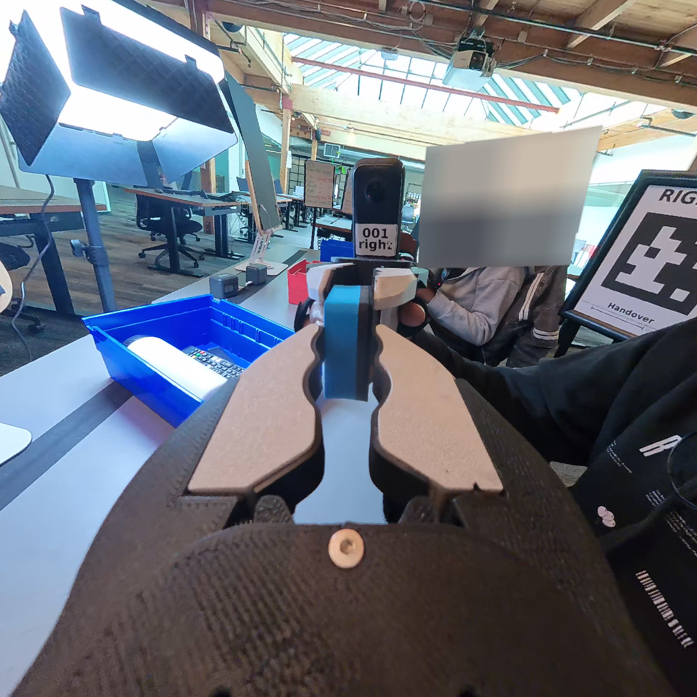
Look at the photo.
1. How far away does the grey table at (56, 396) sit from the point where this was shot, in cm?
42.3 centimeters.
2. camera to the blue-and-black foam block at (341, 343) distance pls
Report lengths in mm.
129 millimeters.
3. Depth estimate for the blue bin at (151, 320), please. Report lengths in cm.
50.6 centimeters.
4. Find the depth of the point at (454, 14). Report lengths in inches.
144.1 inches.
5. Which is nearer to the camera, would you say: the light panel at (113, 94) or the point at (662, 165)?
The light panel at (113, 94).
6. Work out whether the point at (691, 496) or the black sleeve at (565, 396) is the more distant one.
The black sleeve at (565, 396).
